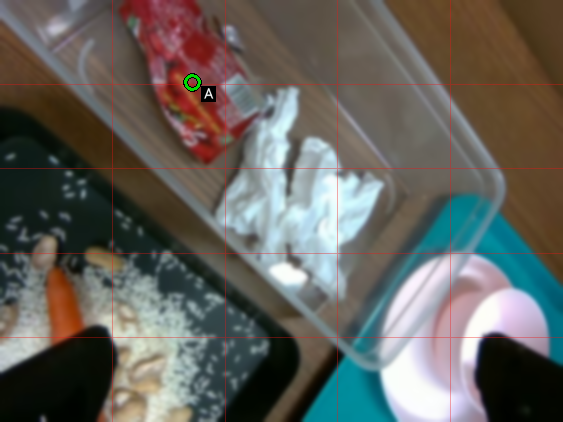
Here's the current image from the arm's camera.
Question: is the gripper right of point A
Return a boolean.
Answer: True

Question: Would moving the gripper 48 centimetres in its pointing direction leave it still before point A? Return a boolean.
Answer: False

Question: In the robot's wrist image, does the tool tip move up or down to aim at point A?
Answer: Up

